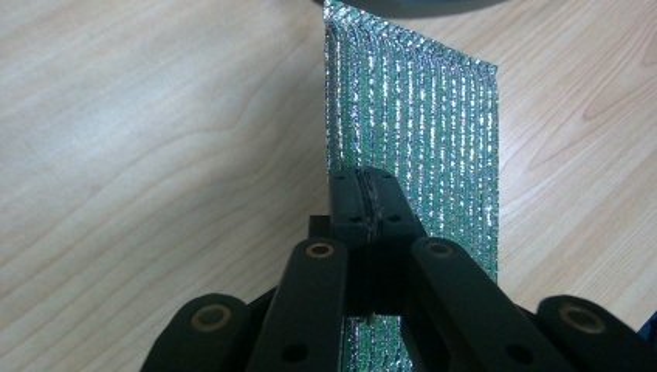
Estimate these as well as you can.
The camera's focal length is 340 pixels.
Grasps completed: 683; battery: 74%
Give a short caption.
A black gripper is over a shiny, striped sheet on a wooden surface.
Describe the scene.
A black two-fingered gripper reaches in from the bottom of the view, over a glittery green-and-silver piece of material. The material lies on a light wood-grain surface, and part of a dark object shows at the top edge.
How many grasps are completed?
683 grasps
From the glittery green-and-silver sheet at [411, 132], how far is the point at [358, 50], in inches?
1.6
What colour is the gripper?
Black
